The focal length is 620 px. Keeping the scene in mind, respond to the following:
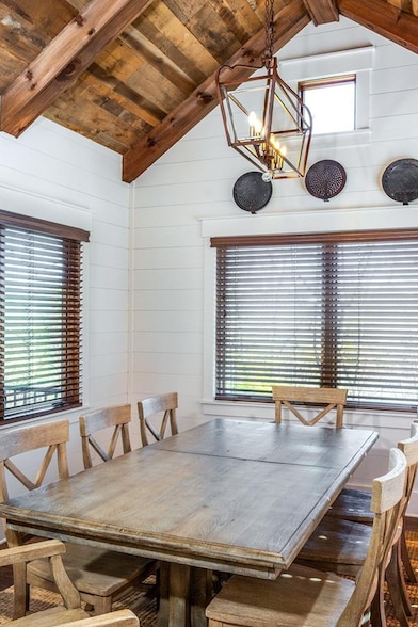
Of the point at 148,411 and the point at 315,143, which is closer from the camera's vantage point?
the point at 148,411

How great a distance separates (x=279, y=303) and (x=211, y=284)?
596 mm

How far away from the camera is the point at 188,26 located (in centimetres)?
428

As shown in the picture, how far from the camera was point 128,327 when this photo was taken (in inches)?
213

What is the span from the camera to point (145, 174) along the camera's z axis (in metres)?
5.38

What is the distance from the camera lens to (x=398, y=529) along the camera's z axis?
255 cm

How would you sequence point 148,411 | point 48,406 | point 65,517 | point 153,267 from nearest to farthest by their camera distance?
1. point 65,517
2. point 148,411
3. point 48,406
4. point 153,267

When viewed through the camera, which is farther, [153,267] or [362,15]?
[153,267]

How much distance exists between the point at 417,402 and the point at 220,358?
1.54 metres

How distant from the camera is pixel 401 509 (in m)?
2.41

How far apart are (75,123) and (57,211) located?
2.30 feet

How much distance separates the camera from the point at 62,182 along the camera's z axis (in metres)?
4.46

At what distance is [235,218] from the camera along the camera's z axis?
5.06 metres

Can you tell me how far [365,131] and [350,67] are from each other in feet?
1.66

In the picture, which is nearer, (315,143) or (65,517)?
(65,517)

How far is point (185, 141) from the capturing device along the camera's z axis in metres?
5.22

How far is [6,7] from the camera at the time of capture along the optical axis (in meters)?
3.24

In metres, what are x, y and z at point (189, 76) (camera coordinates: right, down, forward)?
(-0.16, -1.86, 4.81)

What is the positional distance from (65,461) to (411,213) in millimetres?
3084

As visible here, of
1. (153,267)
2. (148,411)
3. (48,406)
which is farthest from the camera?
(153,267)

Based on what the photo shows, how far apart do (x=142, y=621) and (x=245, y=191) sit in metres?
3.28

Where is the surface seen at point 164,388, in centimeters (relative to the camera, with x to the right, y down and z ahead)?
(-39, 65, 529)

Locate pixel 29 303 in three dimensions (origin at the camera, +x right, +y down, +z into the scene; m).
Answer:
(-1.24, -0.07, 4.15)
